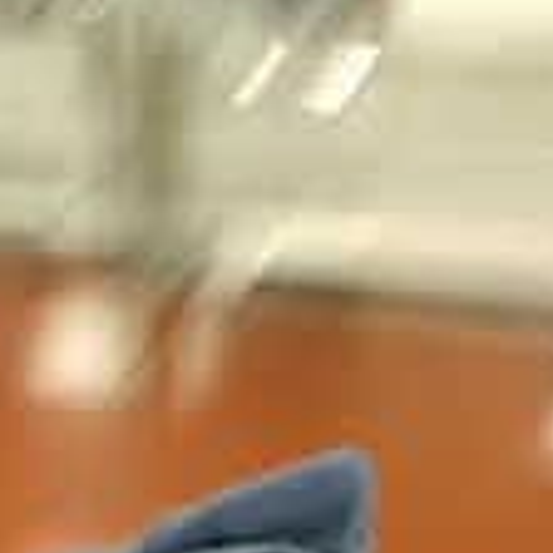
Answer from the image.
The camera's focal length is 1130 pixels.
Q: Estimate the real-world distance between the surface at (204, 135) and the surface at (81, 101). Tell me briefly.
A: The distance is about 119 mm.
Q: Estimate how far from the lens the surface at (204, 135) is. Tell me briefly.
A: That's 1048 mm.
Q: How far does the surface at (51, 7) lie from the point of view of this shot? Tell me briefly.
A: I'd estimate 1013 mm.
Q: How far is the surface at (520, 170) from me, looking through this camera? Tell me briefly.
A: The surface at (520, 170) sits about 1018 mm away.
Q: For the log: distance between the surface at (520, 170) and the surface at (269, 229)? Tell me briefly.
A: I get 228 mm.
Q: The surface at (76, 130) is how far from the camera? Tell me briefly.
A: It's about 1064 mm away.
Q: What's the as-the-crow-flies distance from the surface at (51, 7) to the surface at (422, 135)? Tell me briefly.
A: Around 343 mm, point to point.
